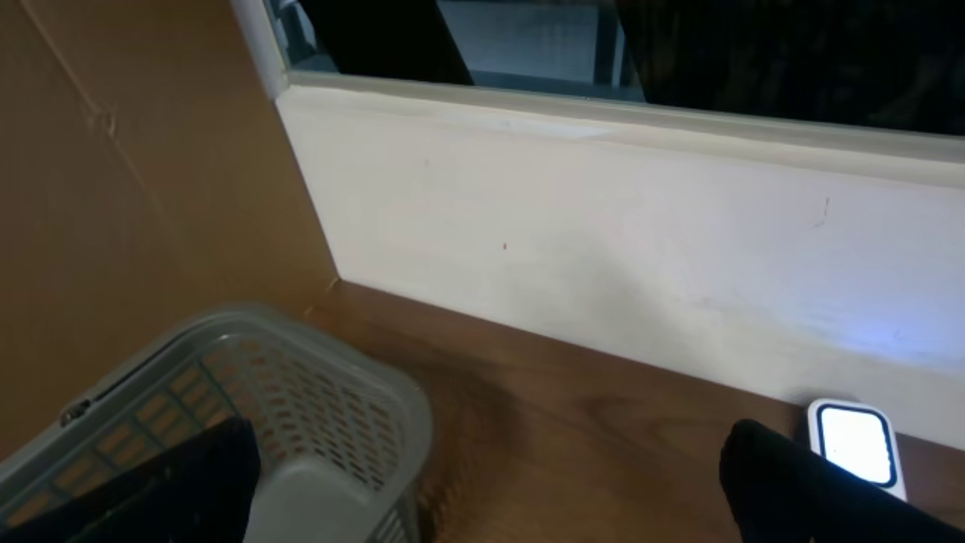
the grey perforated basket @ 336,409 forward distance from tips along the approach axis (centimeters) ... 31.9
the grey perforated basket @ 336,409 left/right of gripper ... left
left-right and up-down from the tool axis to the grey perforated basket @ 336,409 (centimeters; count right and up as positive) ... [-15.4, -27.6]
